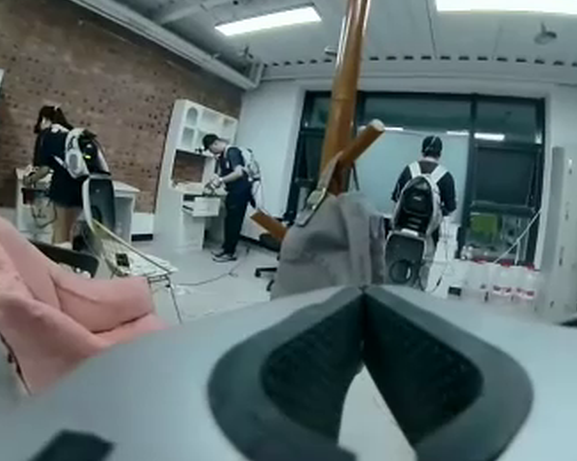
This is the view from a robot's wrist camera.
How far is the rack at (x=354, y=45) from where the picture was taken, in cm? 28.4 cm
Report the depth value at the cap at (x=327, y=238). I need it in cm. 25.9 cm
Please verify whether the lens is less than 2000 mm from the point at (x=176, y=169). No
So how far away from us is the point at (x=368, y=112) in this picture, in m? 3.347 m
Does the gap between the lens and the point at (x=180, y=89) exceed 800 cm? No
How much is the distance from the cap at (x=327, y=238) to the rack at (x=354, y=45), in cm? 25.3 cm
